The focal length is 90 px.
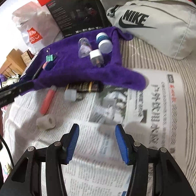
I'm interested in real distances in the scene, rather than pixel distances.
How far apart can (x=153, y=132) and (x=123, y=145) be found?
0.245ft

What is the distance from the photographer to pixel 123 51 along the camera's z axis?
0.726 ft

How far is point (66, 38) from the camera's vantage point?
0.291 meters

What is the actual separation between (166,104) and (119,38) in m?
0.243

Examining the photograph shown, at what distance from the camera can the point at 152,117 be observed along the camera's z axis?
0.128 m

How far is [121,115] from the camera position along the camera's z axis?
146 mm

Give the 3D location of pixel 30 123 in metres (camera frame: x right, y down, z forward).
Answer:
(-0.181, 0.066, 0.191)

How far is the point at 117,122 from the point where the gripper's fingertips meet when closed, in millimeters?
35

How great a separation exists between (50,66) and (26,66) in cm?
78.4

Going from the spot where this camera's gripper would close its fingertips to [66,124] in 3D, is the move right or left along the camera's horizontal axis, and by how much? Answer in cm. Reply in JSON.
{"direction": "left", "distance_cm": 6.0}

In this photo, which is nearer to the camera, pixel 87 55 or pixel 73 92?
pixel 73 92

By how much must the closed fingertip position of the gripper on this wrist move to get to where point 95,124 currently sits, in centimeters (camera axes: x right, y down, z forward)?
(-0.4, 0.2, 2.3)

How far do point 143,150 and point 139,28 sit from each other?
0.281m

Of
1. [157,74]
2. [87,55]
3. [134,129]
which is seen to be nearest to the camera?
[134,129]

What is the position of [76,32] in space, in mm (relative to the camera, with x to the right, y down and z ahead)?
(-102, -314, 351)

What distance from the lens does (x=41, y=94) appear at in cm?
23.2

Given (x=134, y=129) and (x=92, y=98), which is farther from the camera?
(x=92, y=98)

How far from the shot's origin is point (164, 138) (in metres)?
0.106

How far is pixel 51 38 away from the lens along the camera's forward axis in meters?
0.348

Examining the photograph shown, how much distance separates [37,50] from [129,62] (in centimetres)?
48.7

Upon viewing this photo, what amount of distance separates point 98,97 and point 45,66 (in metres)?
0.217

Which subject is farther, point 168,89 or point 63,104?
point 63,104

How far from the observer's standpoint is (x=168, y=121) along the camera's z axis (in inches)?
4.54

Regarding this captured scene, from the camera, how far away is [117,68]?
0.469ft

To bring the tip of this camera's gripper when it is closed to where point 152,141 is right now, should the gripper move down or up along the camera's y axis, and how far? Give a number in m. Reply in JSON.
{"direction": "down", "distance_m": 0.022}

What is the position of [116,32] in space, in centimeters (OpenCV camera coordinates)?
(5.6, -19.7, 22.1)

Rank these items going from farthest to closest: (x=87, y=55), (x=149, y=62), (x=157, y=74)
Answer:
(x=87, y=55)
(x=149, y=62)
(x=157, y=74)
